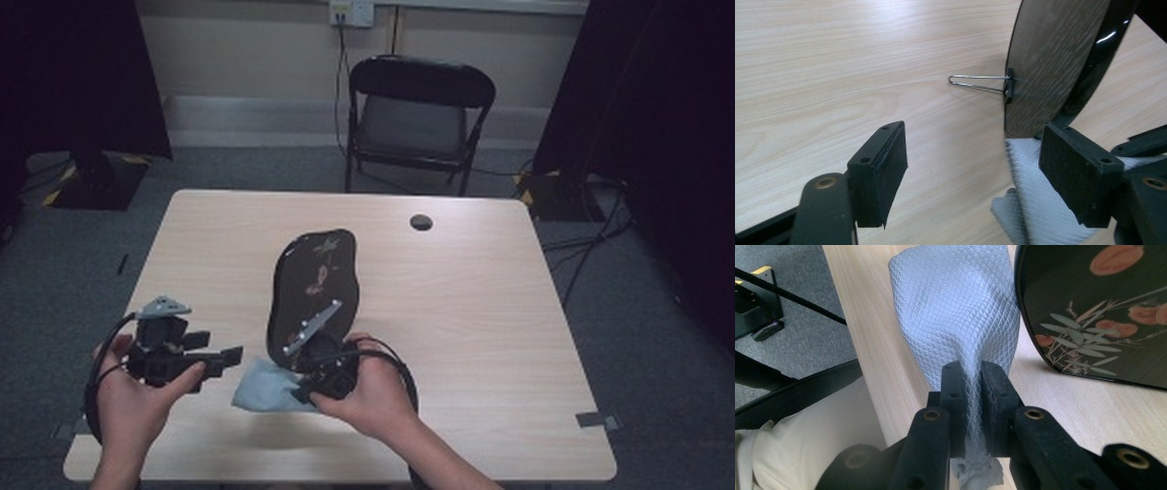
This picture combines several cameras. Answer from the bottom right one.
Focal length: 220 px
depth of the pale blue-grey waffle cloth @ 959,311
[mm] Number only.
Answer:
102
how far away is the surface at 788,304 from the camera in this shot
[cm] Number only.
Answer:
106.9
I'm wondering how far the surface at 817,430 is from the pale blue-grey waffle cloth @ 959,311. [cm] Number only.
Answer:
27.9
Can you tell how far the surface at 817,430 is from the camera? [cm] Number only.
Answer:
28.7
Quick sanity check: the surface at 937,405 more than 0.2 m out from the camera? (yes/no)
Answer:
No.
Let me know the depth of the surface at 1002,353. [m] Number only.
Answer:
0.109
